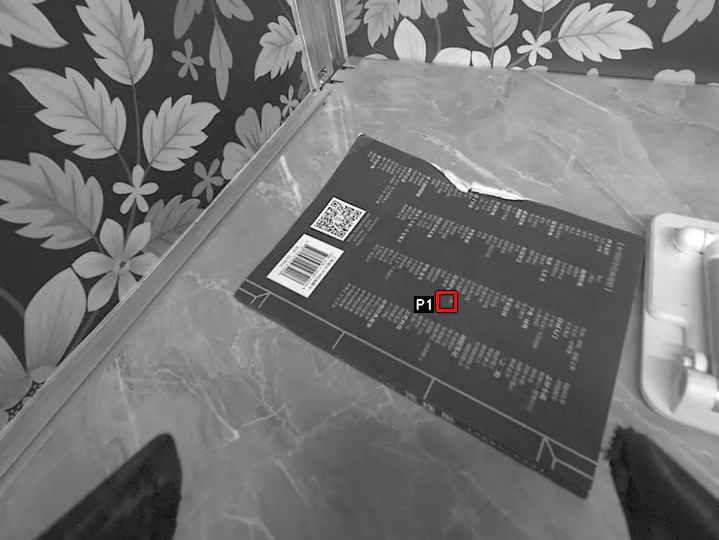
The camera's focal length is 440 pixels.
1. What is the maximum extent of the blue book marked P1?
0.185 meters
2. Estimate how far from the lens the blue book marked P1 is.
0.221 meters
